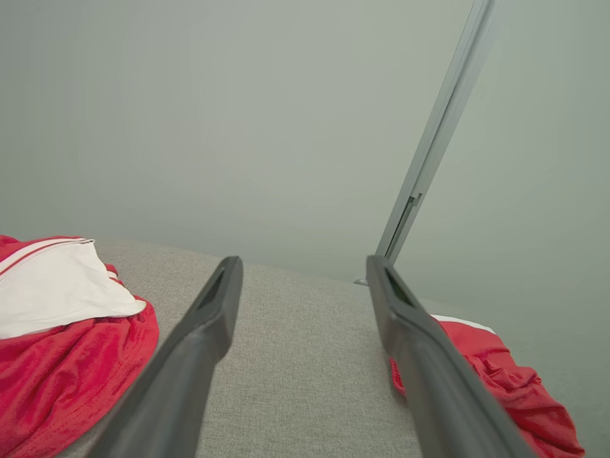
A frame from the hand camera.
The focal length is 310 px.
| farthest of the point at (27, 275) and the point at (471, 20) | point at (471, 20) |
| farthest of the point at (244, 51) and the point at (467, 167) | point at (467, 167) |
| the point at (471, 20) ↔ the point at (243, 245) distance (millimetres) | 704 |
| 3D dist the point at (244, 51) to the point at (467, 167) (millimetres) | 570 |
